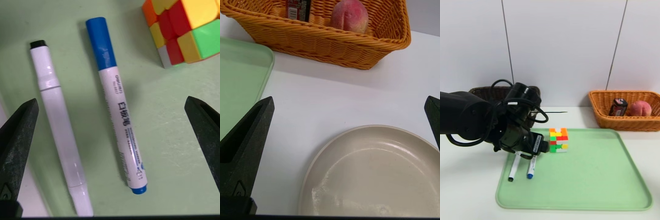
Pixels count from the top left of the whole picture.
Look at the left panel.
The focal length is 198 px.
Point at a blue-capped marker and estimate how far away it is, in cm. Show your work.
Location: (118, 113)
Edge pixels: (94, 18), (140, 194)
Size in the image = sqrt((140 - 94)^2 + (194 - 18)^2) = 182 px
Real size ≈ 14.6 cm
Depth = focal length * real size / size in the image = 198 * 14.6 / 182 = 15.9 cm
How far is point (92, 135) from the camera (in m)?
0.172
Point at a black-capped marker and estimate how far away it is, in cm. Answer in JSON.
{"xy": [56, 122], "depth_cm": 15.4}
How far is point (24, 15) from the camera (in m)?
0.157
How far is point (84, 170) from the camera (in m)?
0.175
